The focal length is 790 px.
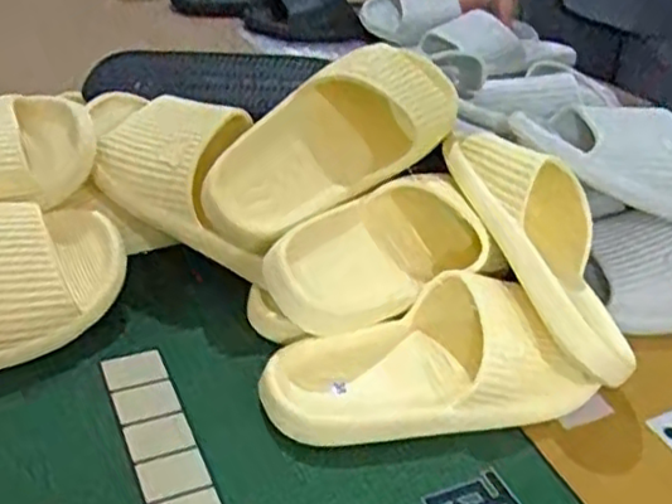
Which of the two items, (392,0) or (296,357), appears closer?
(296,357)

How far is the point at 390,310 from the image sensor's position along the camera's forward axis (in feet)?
1.86

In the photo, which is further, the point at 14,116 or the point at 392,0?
the point at 392,0

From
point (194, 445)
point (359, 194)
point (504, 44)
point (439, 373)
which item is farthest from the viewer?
point (504, 44)

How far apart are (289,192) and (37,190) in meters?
0.18

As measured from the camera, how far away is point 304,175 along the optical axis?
0.59 meters

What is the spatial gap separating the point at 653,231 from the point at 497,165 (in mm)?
156

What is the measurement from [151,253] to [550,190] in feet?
1.01

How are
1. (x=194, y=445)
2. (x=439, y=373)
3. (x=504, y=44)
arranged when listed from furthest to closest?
(x=504, y=44)
(x=439, y=373)
(x=194, y=445)

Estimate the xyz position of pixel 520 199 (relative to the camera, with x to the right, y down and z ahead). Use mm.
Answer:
(133, -38, 569)

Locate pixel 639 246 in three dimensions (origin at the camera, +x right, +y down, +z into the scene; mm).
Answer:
(245, -5, 638)

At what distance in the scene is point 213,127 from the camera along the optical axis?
588mm

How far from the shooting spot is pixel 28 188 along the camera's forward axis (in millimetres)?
569

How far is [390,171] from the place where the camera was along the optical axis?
613mm

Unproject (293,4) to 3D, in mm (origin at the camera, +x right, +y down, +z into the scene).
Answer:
(-65, -376, 1199)

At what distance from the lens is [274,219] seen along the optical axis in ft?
1.87

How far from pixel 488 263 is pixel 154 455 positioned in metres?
0.27

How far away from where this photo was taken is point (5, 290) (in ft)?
1.71

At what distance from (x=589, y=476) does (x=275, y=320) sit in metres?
0.23

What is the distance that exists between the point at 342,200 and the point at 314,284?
0.244 feet

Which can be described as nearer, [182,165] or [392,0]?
[182,165]

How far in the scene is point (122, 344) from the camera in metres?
0.55

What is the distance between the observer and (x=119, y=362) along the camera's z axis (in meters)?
0.54
